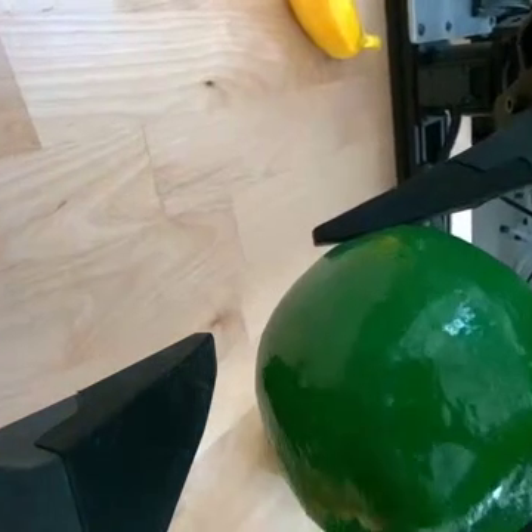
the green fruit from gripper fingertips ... 3 cm
